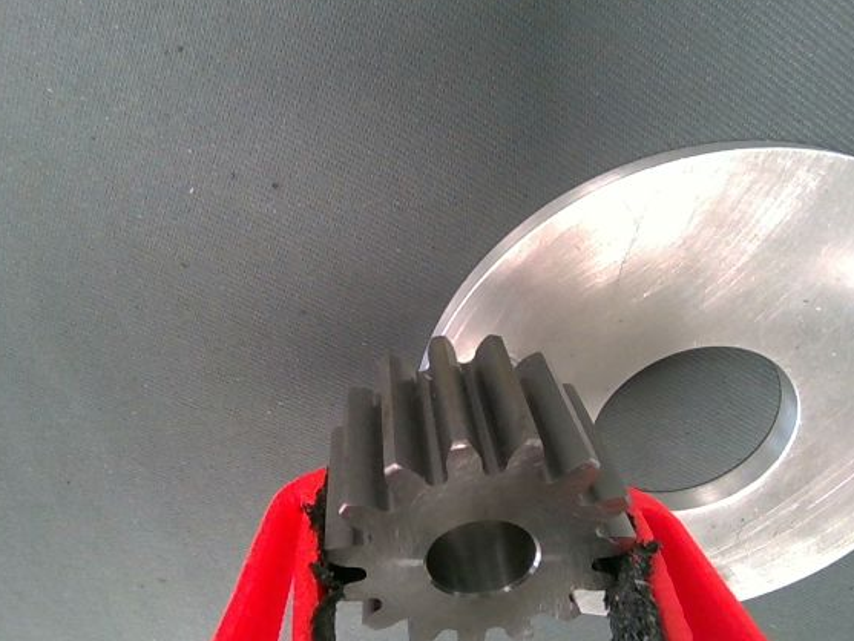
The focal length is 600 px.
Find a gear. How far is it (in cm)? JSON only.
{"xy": [476, 503], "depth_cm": 7.4}
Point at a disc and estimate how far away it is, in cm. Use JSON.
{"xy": [752, 247], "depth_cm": 12.1}
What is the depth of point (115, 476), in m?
0.16
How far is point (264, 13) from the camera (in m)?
0.11
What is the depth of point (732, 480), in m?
0.16
